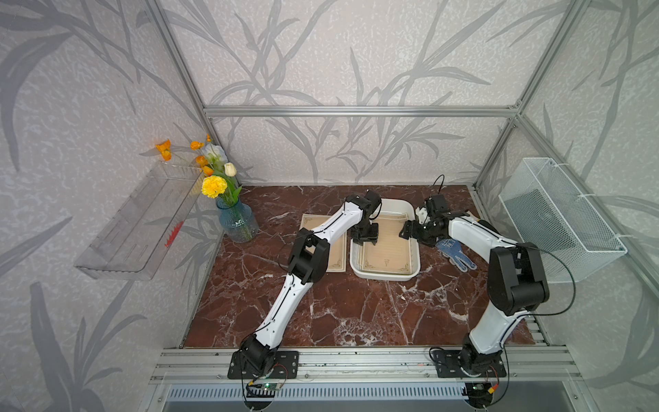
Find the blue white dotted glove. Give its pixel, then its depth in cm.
(449, 248), 99.0 cm
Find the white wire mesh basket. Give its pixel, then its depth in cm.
(540, 216), 86.6 cm
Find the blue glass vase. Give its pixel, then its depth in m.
(238, 223), 0.946 m
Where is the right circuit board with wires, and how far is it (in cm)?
(474, 390), 78.3 cm
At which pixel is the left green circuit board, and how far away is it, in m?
(267, 388), 0.713 m
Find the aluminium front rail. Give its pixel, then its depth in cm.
(174, 365), 76.7 cm
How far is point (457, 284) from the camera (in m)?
0.916
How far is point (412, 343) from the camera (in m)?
0.792
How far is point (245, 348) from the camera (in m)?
0.662
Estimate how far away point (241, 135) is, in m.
1.063
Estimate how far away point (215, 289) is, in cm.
90.5
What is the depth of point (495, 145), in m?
1.088
